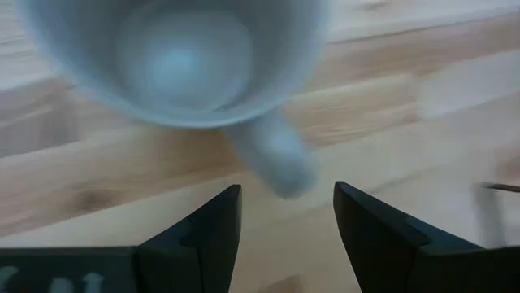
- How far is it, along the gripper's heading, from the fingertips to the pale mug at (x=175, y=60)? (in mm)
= 86
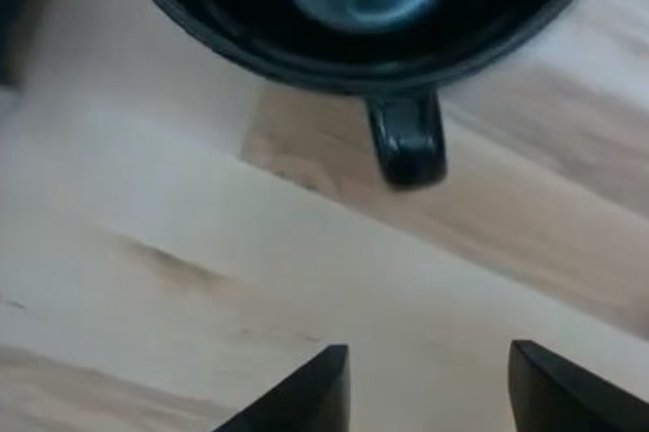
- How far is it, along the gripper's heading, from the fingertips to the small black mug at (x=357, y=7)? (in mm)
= 107
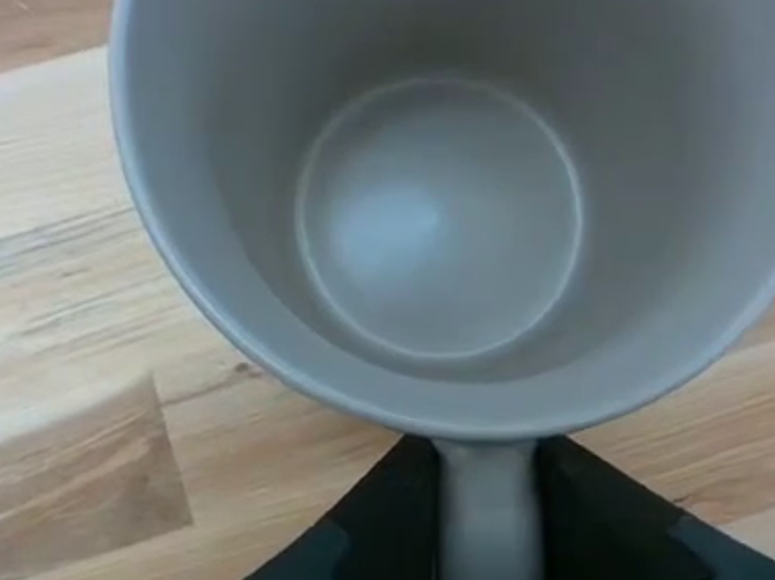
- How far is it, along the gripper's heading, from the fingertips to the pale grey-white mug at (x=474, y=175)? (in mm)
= 52
